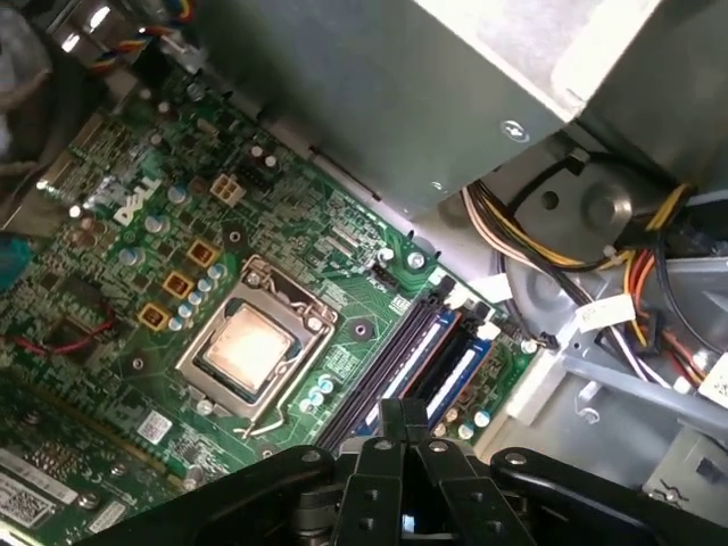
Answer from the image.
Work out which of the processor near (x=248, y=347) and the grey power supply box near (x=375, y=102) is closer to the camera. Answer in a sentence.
Pretty sure it's the grey power supply box.

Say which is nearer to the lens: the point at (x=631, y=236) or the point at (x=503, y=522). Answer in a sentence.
That's the point at (x=503, y=522).

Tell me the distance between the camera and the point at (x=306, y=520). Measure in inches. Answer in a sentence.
The point at (x=306, y=520) sits about 4.0 inches away.

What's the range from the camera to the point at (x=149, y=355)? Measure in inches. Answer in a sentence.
I'd say 8.3 inches.

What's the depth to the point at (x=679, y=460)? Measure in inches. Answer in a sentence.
It's roughly 7.5 inches from the lens.

